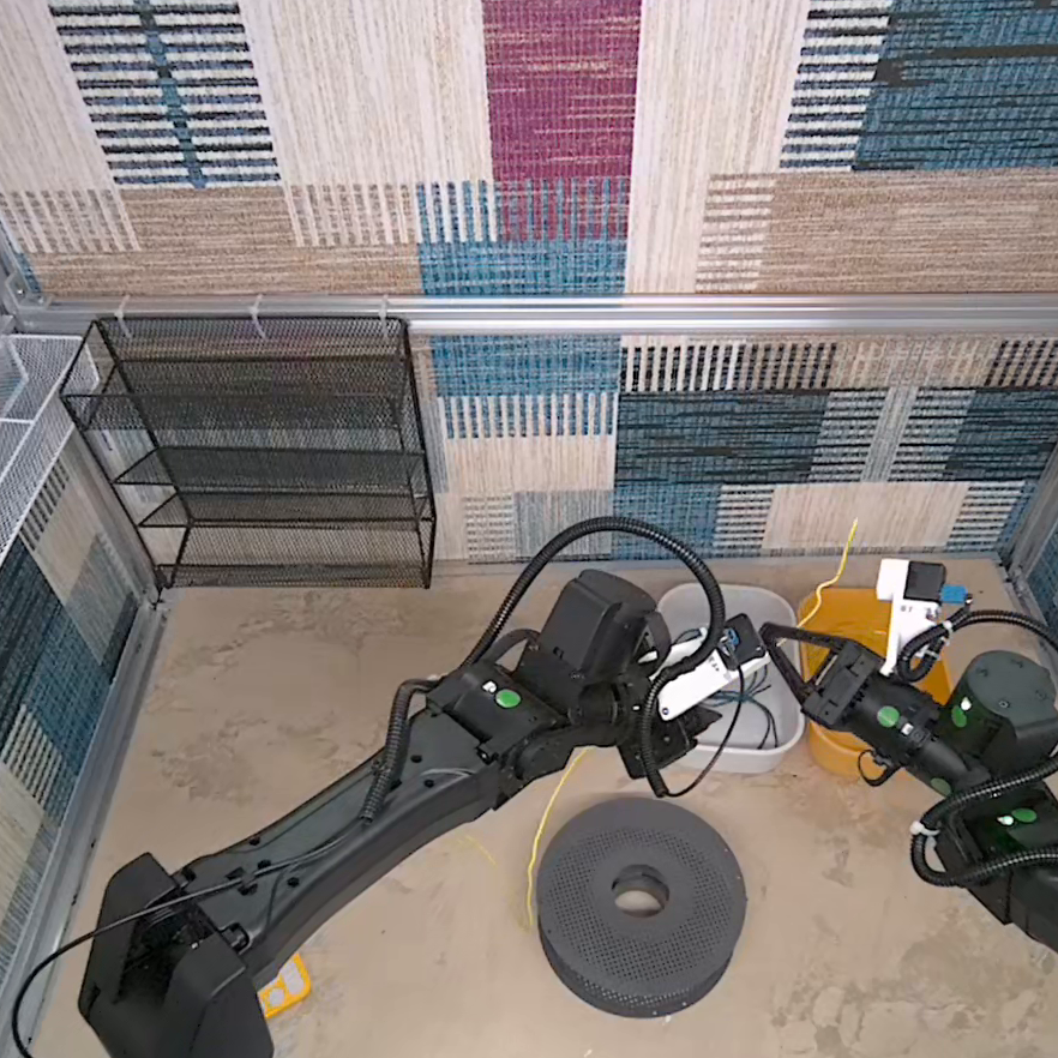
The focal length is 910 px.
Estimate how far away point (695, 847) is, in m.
0.901
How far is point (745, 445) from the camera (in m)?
1.151
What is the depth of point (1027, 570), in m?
1.273
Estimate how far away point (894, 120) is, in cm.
85.4
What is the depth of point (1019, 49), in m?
0.809
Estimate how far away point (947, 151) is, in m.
0.874
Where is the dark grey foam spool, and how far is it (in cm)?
(606, 959), 82.4 cm
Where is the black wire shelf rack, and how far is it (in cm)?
(241, 452), 112.3 cm
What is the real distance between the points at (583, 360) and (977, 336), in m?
0.452
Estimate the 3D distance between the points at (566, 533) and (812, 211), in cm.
53.5
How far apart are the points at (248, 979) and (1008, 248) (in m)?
0.999
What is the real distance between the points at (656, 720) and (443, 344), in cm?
56.2
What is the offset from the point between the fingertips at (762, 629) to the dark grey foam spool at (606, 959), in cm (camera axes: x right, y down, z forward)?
-12.6, 29.7, 6.4
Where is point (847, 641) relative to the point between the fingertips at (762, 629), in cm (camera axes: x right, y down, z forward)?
5.4, 1.1, -5.4
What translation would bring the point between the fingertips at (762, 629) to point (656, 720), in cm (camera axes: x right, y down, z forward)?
-9.7, 7.1, -7.4
